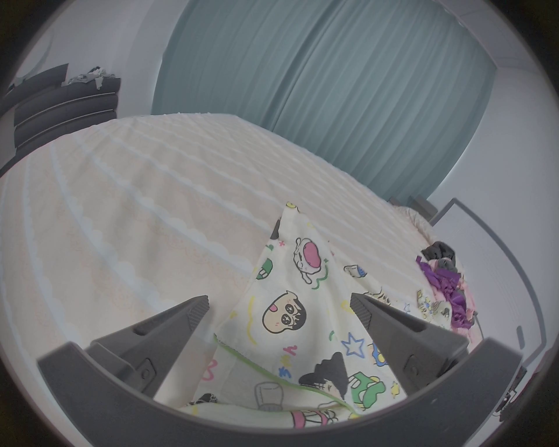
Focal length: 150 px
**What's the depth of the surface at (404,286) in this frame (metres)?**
Depth: 0.259 metres.

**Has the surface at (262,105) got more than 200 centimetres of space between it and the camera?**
Nope

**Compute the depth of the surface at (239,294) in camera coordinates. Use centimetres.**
Around 12.8 centimetres.

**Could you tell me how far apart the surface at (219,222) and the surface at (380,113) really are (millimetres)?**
Around 1468 millimetres, point to point.

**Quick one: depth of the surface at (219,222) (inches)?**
That's 7.2 inches.

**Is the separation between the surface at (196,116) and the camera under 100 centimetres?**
Yep

